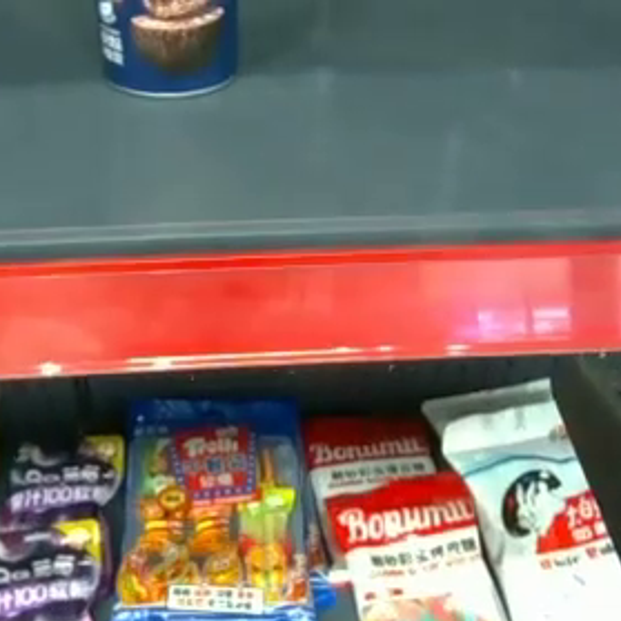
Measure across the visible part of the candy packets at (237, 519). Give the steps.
Real span ≈ 14.6 cm
Edges: (130, 519), (303, 519)
Span in pixels = 303 - 130 = 173 px
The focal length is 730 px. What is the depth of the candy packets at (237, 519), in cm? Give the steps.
Depth = focal length * real span / span in pixels = 730 * 14.6 / 173 = 61.6 cm
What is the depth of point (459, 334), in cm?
25.9
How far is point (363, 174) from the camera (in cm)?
27.7
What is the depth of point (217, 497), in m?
0.623
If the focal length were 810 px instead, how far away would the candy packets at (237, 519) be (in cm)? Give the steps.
Depth = focal length * real span / span in pixels = 810 * 14.6 / 173 = 68.4 cm
